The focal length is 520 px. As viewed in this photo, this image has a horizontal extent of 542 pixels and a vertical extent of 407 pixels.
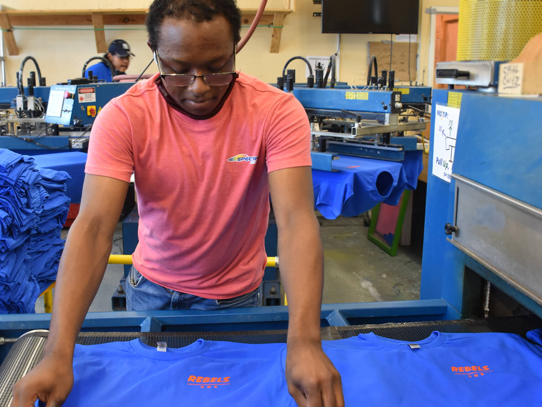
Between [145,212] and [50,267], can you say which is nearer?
[145,212]

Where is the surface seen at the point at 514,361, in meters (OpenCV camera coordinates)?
(0.43, 0.28, 0.94)

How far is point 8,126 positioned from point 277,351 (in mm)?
3040

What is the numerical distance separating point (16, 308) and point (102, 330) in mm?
488

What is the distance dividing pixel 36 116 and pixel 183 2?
8.40 feet

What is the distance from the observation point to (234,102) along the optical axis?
112 centimetres

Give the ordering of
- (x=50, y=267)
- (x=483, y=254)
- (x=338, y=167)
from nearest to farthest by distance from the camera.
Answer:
(x=483, y=254)
(x=50, y=267)
(x=338, y=167)

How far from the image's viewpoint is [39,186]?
68.6 inches

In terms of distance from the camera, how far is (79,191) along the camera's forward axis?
2721 mm

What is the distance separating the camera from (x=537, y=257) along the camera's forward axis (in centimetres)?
90

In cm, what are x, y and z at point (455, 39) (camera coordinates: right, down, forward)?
(200, -178, 574)

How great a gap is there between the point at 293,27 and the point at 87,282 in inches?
211

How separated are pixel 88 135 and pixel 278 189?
100.0 inches

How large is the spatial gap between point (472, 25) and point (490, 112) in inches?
9.4

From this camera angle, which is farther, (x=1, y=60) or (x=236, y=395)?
(x=1, y=60)

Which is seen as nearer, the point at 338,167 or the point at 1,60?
the point at 338,167

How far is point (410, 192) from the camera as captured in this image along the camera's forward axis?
13.5 feet

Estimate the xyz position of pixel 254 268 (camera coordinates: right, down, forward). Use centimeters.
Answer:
(-4, 16, 126)

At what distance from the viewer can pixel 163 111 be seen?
1.09 m

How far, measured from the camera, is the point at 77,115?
3012 millimetres

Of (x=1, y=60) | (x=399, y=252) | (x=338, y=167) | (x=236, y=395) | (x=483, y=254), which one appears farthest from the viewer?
(x=1, y=60)

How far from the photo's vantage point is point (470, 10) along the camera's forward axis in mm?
1173

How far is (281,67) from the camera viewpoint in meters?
5.86
